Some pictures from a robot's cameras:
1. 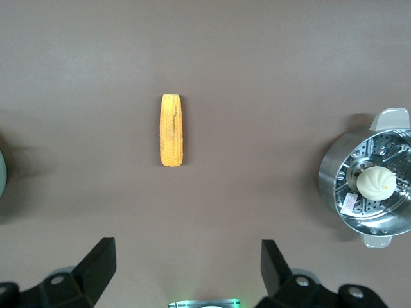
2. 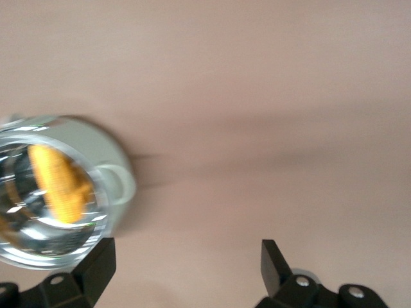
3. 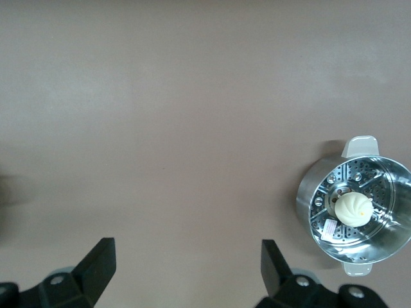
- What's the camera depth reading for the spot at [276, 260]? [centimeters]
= 12
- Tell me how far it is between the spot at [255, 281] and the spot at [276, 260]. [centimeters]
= 58
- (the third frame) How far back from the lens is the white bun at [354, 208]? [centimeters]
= 55
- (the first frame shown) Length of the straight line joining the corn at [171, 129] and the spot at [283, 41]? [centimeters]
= 30
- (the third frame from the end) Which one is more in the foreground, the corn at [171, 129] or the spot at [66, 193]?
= corn at [171, 129]
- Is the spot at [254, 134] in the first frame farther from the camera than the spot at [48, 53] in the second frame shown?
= Yes
